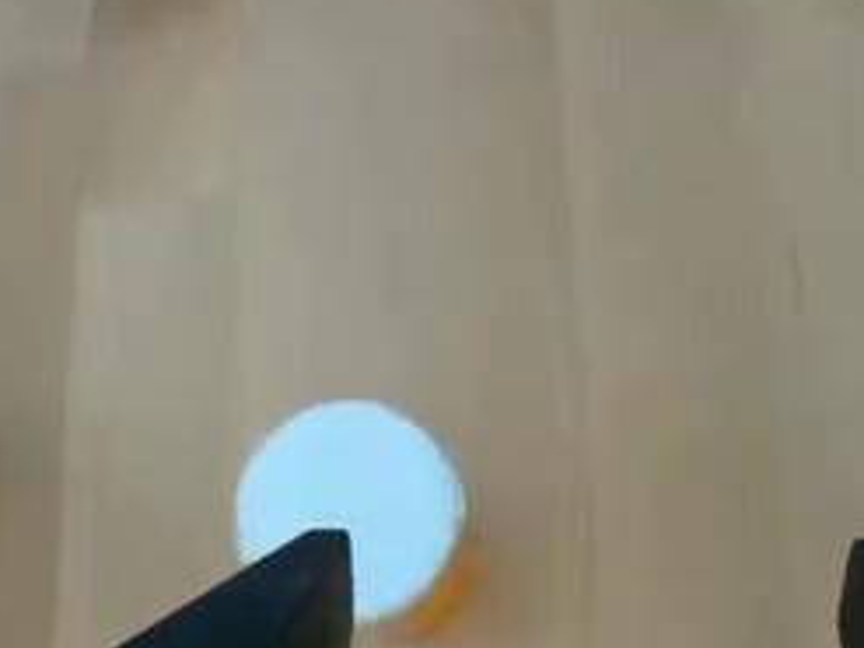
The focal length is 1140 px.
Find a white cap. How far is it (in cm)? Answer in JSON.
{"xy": [344, 471], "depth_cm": 22.7}
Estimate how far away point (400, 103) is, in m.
0.329
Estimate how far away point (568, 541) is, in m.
0.288
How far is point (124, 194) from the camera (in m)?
0.328
